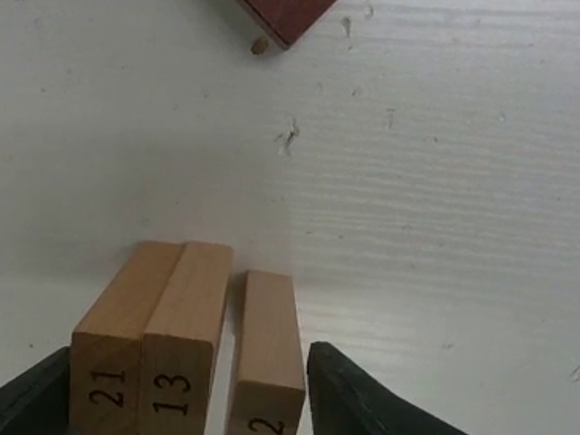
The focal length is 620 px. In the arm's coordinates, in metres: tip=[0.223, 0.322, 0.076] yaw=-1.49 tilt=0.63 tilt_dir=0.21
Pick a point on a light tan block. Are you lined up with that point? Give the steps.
Light tan block: at (106, 348)
Spot straight below the gripper: (196, 358)
Gap right in the picture ~ -0.015 m
Gap up in the picture ~ 0.011 m
Picture right, in the arm's axes = (cos(yaw), sin(yaw)) = (cos(-1.49), sin(-1.49)) = (0.081, -0.997)
Picture up, in the arm's axes = (-sin(yaw), cos(yaw)) = (0.997, 0.081)
Move = gap right * picture right + gap up * picture up = -0.015 * (0.081, -0.997) + 0.011 * (0.997, 0.081) = (0.010, 0.016) m
New position = tip + move = (0.223, 0.322) + (0.010, 0.016) = (0.233, 0.338) m
Length of the move = sqrt(0.010**2 + 0.016**2) = 0.019 m
Lined up (within 0.02 m)? 0.019 < 0.02, so yes
